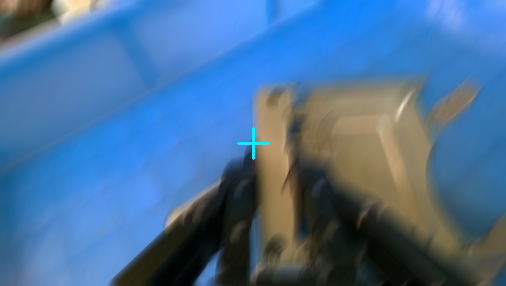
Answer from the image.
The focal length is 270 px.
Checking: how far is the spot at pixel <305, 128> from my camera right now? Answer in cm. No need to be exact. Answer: 21 centimeters
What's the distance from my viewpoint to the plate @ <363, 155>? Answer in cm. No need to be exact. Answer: 19 centimeters
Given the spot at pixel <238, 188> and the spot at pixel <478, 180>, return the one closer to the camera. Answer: the spot at pixel <238, 188>
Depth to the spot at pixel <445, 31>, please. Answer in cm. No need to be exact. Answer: 27 centimeters
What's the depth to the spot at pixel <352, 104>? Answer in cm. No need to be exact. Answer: 21 centimeters
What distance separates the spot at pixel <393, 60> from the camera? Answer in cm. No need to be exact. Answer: 26 centimeters
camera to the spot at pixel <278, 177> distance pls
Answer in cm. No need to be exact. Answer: 16 centimeters
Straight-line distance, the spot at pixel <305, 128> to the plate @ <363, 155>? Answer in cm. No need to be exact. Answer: 5 centimeters
